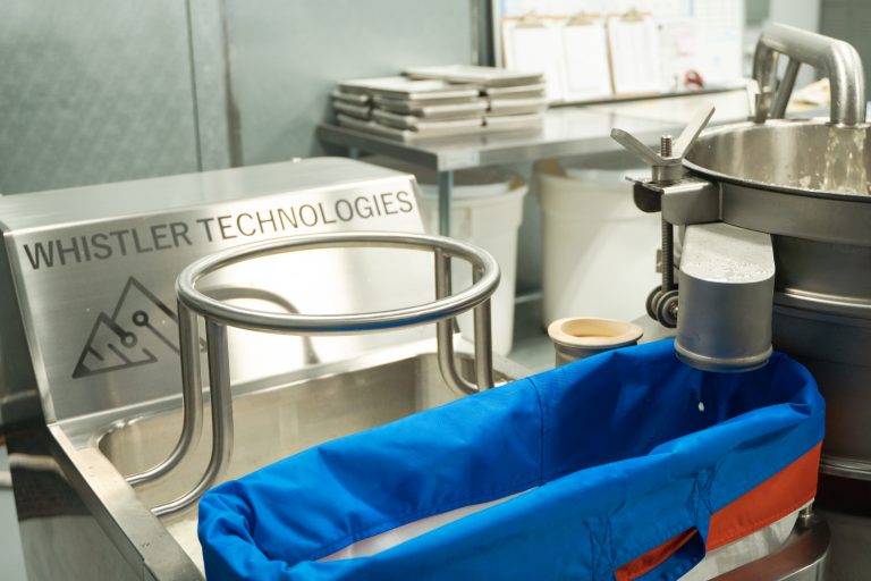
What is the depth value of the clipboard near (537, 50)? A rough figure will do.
Estimated at 4.94 metres.
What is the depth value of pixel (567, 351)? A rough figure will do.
Estimated at 2.34 metres.
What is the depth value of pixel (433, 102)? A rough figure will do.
Estimated at 4.30 metres.
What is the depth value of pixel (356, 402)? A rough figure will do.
Estimated at 2.61 metres.
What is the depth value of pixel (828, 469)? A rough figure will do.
Estimated at 2.19 metres.
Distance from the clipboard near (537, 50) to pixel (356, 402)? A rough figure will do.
Roughly 2.57 metres in a straight line.
